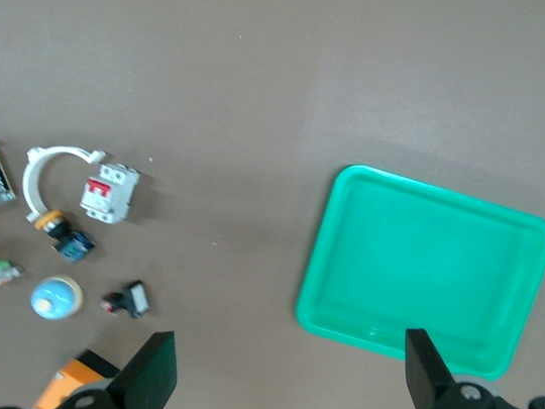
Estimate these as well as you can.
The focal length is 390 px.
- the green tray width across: 33.1 centimetres
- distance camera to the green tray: 59.3 centimetres
